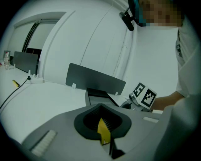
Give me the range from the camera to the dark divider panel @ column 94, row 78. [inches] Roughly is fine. 21 inches.
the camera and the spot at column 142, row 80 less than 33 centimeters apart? Nope.
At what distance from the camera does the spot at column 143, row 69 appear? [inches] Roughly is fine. 28 inches.
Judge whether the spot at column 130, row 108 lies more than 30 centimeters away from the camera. Nope.
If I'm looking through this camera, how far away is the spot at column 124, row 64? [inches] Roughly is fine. 31 inches.
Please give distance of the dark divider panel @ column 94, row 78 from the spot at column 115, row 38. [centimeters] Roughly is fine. 74 centimeters.
